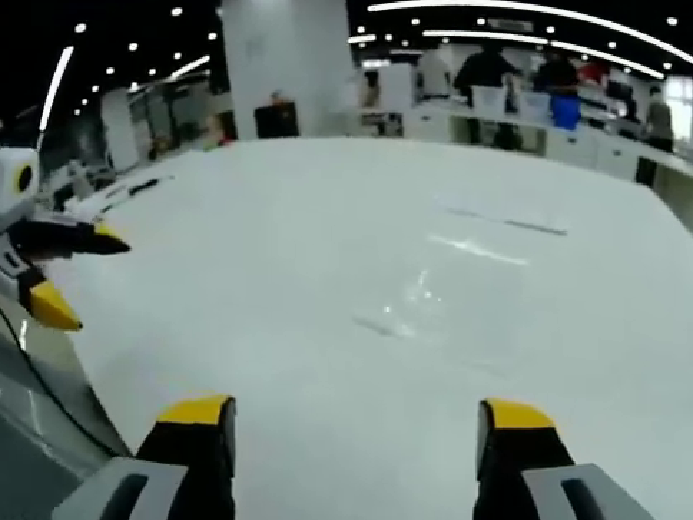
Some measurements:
As the crow flies, the surface at 577,343 to the surface at 464,115 is 2.34 meters.
The vector from the surface at 517,113 to the surface at 173,99 has a length of 5.43 meters.
Seen from the camera, the surface at 262,302 lies at a depth of 0.36 meters.
Comparing the surface at 577,343 with the surface at 361,131, the object at greater depth is the surface at 361,131.
From the surface at 262,302 to the surface at 361,131 it is 2.84 meters.
The surface at 464,115 and the surface at 312,376 differ in depth, and the closer of them is the surface at 312,376.
Of the surface at 173,99 and the surface at 517,113, the lower depth value goes to the surface at 517,113.
